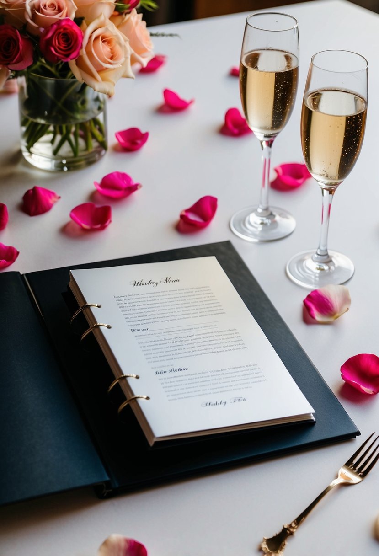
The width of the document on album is 13.6 cm.
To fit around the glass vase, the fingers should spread 10.8 cm.
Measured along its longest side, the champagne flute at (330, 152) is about 21.4 cm.
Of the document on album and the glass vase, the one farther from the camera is the glass vase.
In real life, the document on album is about 23.7 cm long.
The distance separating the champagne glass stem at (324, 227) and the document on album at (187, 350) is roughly 21.1 cm.
